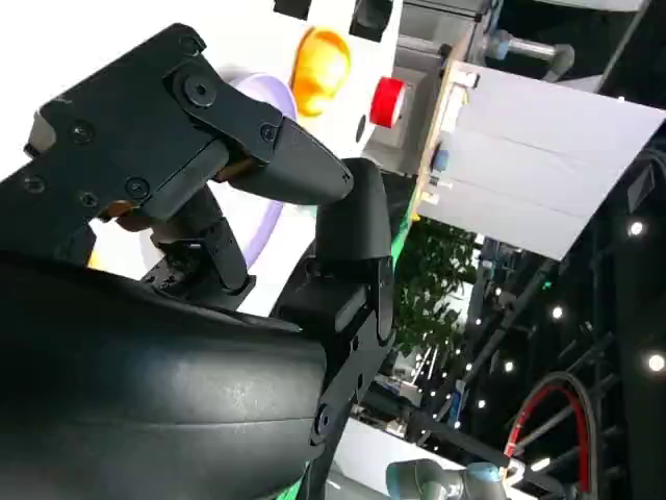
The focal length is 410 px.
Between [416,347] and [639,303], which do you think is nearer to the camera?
[639,303]

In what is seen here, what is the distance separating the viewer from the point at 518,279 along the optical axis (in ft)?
14.66

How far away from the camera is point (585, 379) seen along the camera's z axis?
3.59 metres

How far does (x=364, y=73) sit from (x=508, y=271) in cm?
429.9

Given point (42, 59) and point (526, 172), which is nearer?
point (42, 59)

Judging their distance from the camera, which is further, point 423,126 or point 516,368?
point 516,368

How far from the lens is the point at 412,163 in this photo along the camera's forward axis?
2193mm

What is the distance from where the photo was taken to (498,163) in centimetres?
234.6

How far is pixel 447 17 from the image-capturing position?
2265mm

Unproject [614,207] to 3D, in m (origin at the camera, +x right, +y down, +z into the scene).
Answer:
(2.524, -0.415, 3.627)

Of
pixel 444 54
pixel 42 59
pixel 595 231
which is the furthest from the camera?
pixel 595 231

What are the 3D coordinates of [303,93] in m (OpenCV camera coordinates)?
(-0.033, -0.175, 0.441)

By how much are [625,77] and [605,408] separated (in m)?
2.60

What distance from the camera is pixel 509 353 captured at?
179.85 inches

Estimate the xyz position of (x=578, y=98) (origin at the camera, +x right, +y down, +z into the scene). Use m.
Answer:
(1.233, -0.786, 2.035)

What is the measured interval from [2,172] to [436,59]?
7.090ft

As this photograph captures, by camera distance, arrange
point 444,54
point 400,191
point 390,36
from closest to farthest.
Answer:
point 390,36, point 400,191, point 444,54

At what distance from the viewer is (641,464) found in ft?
8.94

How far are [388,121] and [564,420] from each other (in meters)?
4.08

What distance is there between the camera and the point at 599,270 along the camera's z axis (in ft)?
11.70

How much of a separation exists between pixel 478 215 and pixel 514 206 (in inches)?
8.69

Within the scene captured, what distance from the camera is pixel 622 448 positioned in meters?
3.05

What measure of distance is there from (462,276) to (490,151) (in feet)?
6.98
